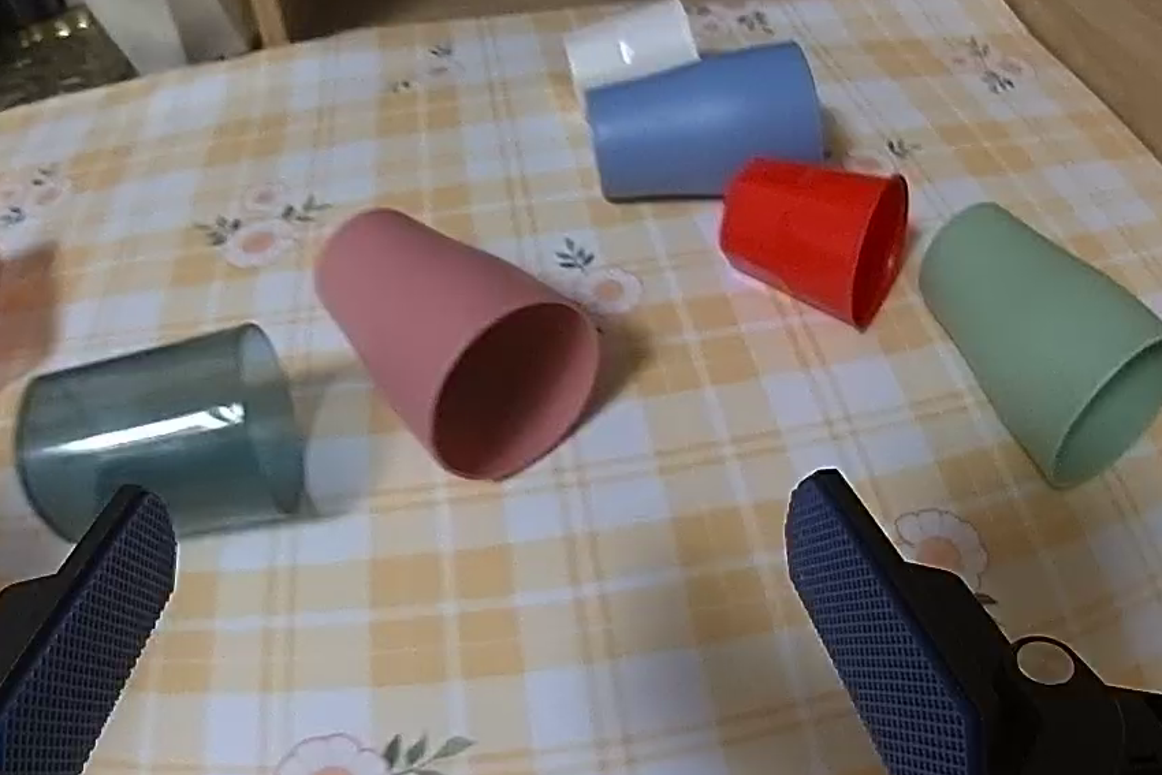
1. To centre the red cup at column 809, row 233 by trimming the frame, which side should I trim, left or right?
Left
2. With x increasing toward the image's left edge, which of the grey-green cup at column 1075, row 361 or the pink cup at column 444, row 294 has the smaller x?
The grey-green cup
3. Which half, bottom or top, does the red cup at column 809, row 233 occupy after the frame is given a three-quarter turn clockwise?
Top
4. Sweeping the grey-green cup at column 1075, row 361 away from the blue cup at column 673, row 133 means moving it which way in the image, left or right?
Right
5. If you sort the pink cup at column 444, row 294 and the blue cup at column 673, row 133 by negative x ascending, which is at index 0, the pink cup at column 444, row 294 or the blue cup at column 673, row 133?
The blue cup
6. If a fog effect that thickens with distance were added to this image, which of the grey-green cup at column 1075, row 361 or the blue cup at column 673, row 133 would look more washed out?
The blue cup
